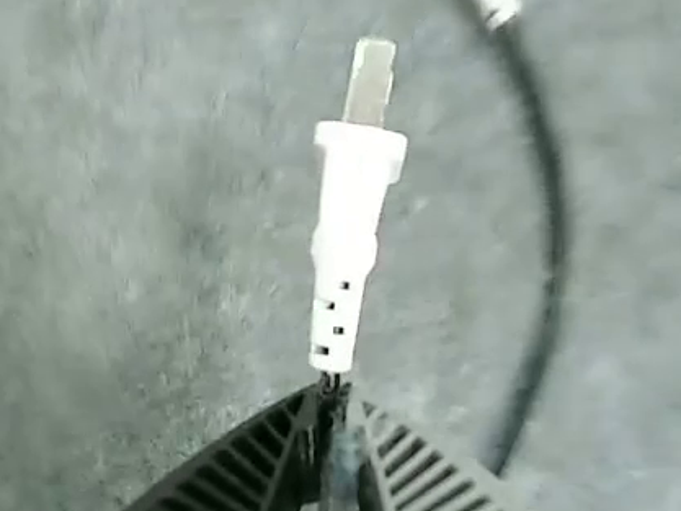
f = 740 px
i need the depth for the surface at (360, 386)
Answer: about 210 mm
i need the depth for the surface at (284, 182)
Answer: about 217 mm
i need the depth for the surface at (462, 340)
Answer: about 201 mm
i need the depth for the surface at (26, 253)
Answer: about 242 mm
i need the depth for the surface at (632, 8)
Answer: about 190 mm
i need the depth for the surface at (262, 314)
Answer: about 218 mm
